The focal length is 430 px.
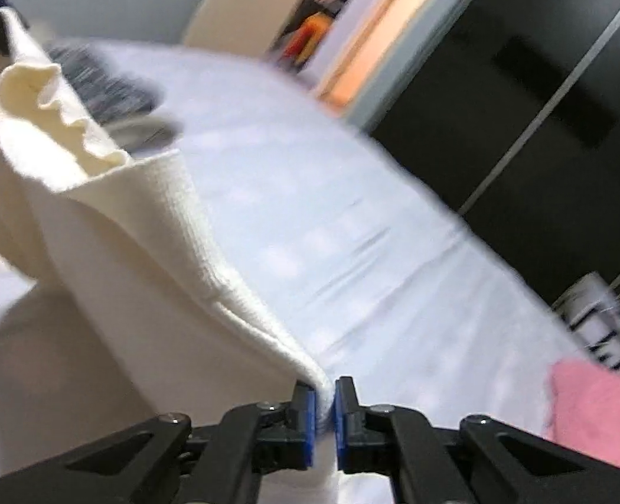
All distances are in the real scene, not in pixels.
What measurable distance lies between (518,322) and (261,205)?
80.7 centimetres

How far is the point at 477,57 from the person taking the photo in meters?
1.972

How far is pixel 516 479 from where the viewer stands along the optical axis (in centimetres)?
5.9

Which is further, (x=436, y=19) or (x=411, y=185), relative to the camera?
(x=436, y=19)

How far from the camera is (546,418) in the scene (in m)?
0.828

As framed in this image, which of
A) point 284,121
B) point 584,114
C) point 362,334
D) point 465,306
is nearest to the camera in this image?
point 362,334

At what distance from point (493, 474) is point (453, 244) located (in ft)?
4.353

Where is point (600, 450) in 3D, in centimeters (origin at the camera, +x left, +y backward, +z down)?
(-54.2, -64.2, 36.0)

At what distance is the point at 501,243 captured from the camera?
2098 millimetres

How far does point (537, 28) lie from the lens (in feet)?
5.802

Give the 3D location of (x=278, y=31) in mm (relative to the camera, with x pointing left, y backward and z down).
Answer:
(201, -2496, -1358)

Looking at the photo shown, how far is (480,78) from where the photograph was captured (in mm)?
1995

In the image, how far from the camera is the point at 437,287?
103.9 cm

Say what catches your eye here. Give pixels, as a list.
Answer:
- cream garment (146, 213)

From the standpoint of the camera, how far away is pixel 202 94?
1.137 m

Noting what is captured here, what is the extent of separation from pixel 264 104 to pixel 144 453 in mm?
1347

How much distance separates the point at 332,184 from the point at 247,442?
1.083 m
